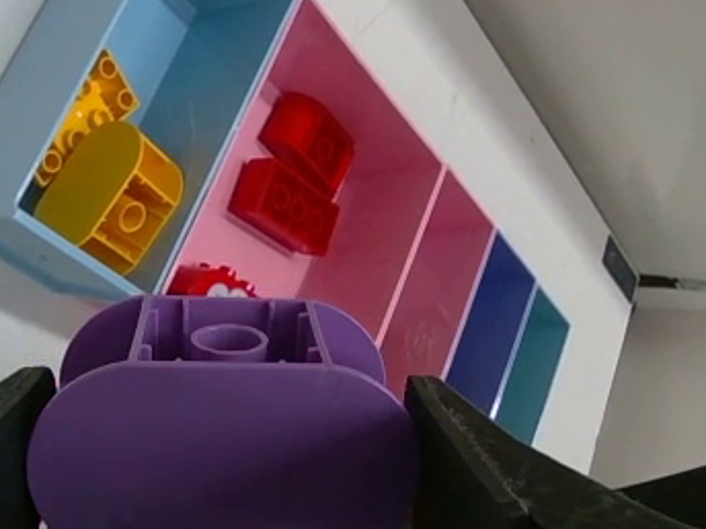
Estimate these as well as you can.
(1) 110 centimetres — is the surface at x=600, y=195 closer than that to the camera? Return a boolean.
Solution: True
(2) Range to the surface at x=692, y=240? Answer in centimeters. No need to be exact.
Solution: 89 centimetres
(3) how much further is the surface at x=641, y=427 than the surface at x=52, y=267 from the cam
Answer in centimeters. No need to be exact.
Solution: 67 centimetres
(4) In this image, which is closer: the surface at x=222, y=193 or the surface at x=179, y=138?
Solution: The surface at x=179, y=138
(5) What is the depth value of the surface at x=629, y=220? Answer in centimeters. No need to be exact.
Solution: 89 centimetres
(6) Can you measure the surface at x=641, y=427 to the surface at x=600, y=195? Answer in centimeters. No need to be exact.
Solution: 31 centimetres
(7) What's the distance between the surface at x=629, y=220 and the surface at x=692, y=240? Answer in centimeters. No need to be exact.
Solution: 7 centimetres
